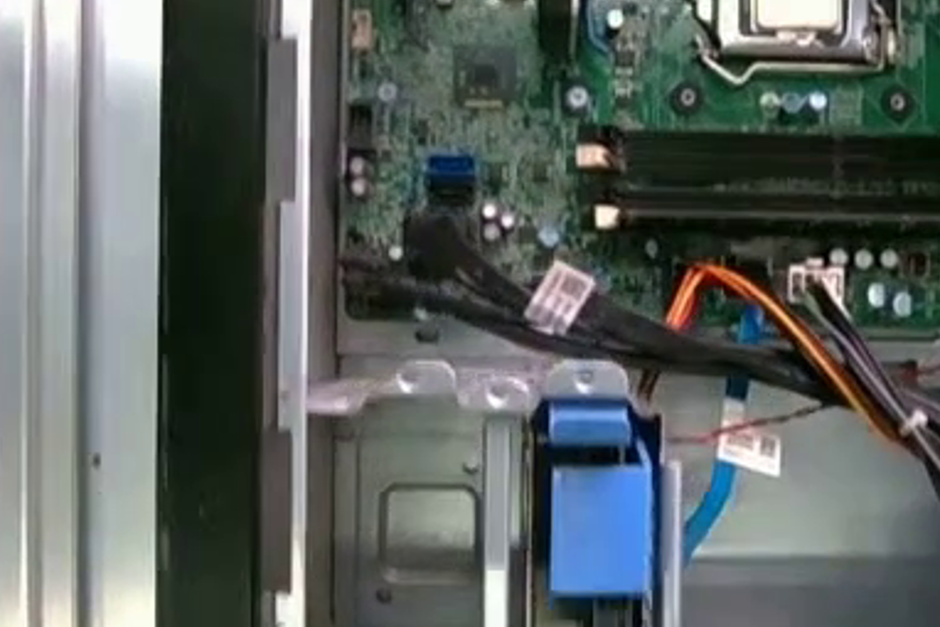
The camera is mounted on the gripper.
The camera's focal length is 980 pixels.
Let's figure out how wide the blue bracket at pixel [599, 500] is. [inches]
Somewhere near 0.9 in.
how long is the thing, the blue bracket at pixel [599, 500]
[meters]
Maybe 0.040 m.
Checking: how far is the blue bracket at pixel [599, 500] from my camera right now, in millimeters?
Looks like 202 mm.
